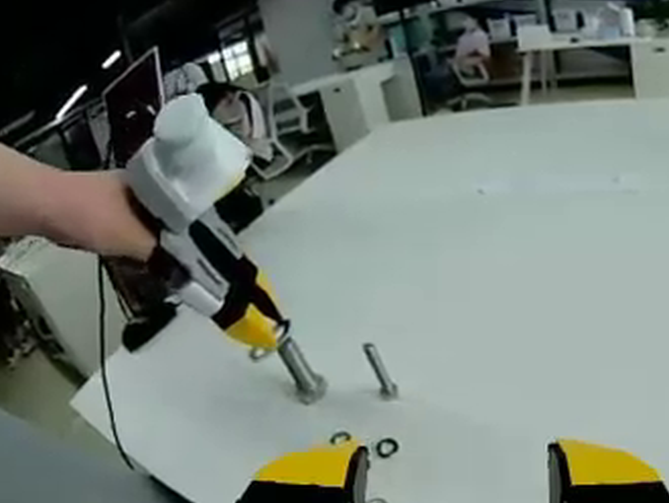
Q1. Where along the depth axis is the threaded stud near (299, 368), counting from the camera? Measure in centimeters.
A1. 38.4 centimeters

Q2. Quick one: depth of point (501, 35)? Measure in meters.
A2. 4.798 meters

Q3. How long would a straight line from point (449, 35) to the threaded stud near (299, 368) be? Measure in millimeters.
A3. 5878 millimeters

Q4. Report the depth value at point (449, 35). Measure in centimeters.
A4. 517.7 centimeters

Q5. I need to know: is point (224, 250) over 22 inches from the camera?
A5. no

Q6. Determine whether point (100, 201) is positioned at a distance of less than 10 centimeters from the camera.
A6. no

